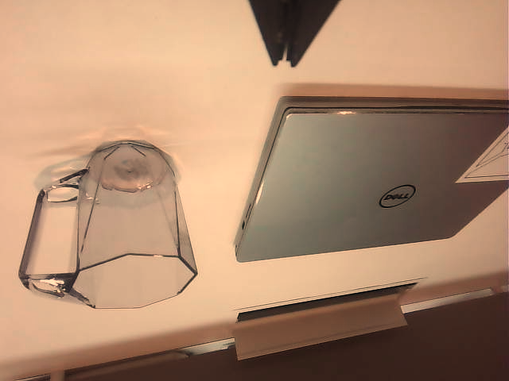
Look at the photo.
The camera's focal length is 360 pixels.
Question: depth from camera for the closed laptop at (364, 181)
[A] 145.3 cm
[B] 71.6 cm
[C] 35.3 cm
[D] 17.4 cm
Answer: C

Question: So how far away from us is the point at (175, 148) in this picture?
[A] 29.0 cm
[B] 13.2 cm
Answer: A

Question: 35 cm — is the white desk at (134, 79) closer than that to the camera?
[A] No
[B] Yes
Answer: B

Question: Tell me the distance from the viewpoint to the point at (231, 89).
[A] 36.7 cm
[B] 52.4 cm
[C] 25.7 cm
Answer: C

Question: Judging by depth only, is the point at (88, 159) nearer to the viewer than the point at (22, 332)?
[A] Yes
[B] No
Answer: A

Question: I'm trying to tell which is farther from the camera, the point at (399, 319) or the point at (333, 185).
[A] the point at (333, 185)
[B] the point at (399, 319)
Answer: B

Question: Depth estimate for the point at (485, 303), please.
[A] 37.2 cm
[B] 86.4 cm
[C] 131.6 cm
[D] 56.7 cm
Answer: B

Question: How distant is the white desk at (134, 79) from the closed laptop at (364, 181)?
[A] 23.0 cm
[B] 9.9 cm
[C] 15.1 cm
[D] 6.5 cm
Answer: A

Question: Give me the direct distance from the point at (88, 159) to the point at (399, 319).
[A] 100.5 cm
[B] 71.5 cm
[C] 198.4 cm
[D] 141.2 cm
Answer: B

